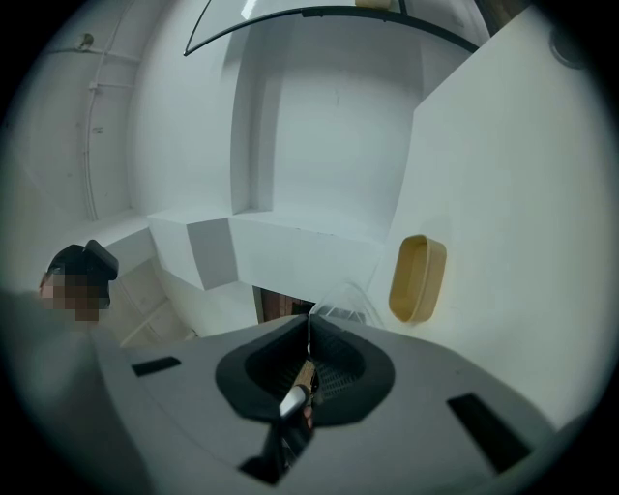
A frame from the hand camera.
**Judging by depth only, is pixel 255,255 nearer to the viewer than pixel 375,272?**
no

**What distance is there between pixel 375,272 and pixel 352,179 (m)? Round it.**
0.42

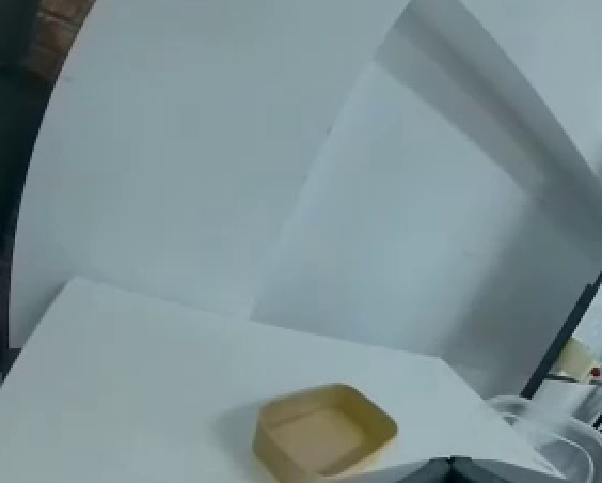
**Judging by depth only, is the tray at 321,434 nearer to the viewer than pixel 368,325?**
yes

**What distance is there between pixel 340,300 and the tray at 321,434 (m)? Round it.**
0.49

